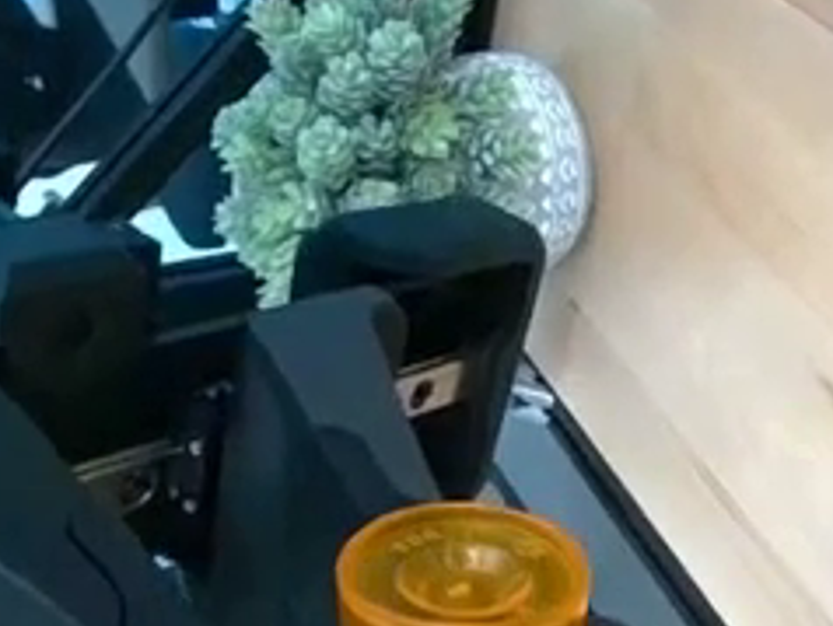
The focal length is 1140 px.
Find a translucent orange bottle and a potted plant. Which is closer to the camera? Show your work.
Translucent orange bottle: pixel (463, 578), depth ~ 9.9 cm
Potted plant: pixel (379, 120), depth ~ 40.4 cm
Compare the depths: 9.9 < 40.4
Closer to the camera: translucent orange bottle
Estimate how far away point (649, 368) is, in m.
0.455
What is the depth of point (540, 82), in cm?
43.7
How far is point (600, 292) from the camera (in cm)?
47.5
